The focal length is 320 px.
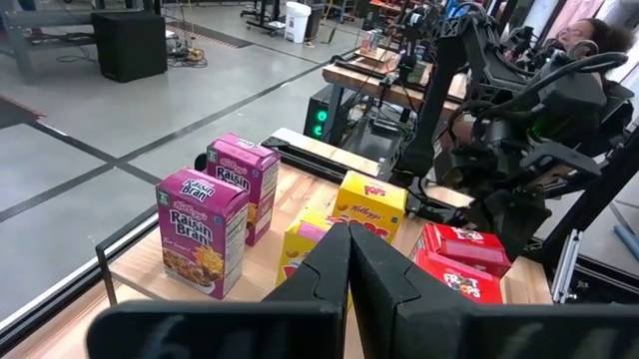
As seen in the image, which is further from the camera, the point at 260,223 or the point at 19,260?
the point at 19,260

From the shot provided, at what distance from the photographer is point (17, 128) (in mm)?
2277

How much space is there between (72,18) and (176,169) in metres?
2.073

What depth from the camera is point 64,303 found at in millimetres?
447

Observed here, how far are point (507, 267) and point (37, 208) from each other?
2205 millimetres

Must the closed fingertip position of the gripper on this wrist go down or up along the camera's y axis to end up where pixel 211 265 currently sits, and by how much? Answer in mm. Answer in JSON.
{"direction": "down", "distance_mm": 63}

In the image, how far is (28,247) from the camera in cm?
150.3

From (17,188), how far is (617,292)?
262.2 centimetres

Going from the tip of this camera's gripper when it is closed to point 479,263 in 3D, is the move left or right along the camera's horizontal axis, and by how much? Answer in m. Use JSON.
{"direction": "right", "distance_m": 0.132}

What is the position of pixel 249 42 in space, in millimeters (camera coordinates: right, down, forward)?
(-1204, -2332, 5355)

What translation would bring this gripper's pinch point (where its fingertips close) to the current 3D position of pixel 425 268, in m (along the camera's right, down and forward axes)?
(0.079, 0.054, 0.165)

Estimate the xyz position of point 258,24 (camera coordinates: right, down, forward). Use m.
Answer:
(-1.208, -3.012, 6.126)

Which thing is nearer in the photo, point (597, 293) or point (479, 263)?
point (479, 263)

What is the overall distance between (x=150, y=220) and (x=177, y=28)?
17.958 ft

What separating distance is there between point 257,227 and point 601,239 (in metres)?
2.341

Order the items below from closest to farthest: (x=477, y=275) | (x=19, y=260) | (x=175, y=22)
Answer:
1. (x=477, y=275)
2. (x=19, y=260)
3. (x=175, y=22)

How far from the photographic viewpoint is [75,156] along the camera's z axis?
214.7cm

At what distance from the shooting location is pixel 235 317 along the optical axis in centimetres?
3.5

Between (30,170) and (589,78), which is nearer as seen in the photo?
(589,78)

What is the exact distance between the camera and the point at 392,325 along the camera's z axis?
0.062 m

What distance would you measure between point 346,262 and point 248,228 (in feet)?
1.110

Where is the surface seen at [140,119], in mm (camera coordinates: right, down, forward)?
(-1539, -538, 2727)

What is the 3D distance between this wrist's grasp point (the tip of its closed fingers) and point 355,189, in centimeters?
23.3

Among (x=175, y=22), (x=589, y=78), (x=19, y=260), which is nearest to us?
(x=589, y=78)

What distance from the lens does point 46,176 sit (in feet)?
6.352

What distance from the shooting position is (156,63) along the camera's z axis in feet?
11.398

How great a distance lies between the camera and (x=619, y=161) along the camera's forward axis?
589 mm
